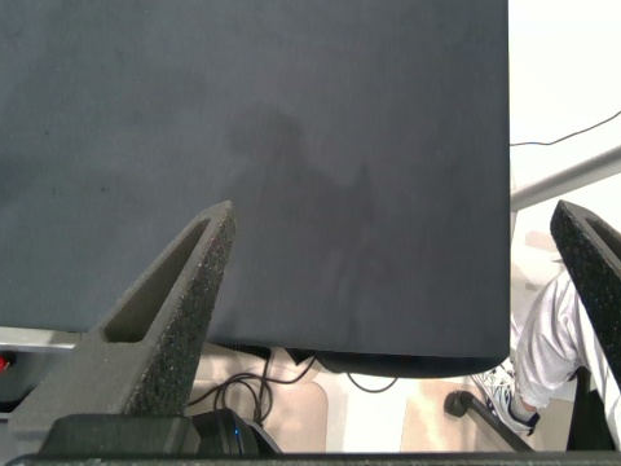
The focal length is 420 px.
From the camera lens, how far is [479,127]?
42.0 cm

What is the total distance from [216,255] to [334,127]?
0.983 ft

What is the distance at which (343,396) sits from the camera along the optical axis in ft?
3.644

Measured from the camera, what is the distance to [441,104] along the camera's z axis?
417 mm

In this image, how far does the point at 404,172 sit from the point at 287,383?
840 mm

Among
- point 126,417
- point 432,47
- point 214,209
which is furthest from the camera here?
point 432,47

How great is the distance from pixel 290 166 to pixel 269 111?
0.053 metres

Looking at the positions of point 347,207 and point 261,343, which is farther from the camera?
point 347,207

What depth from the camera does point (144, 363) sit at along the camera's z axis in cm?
7.6

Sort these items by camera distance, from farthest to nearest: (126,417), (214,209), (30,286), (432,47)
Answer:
(432,47), (30,286), (214,209), (126,417)

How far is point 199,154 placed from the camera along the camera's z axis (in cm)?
36.2

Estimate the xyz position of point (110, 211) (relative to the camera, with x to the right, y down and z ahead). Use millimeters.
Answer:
(-152, -16, 341)

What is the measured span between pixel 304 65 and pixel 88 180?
209mm

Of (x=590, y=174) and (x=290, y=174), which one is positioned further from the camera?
(x=590, y=174)

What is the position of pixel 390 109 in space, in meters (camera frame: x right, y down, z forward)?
(0.078, -0.121, 0.405)

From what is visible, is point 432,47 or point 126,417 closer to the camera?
point 126,417

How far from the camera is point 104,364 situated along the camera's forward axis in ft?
0.249

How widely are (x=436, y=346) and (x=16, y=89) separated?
39.9 cm

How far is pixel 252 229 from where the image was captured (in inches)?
14.13

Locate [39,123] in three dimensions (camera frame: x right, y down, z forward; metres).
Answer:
(-0.206, -0.084, 0.344)

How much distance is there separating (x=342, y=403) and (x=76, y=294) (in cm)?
91.7

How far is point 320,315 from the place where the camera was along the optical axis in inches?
14.01

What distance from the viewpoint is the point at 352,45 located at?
0.410 m
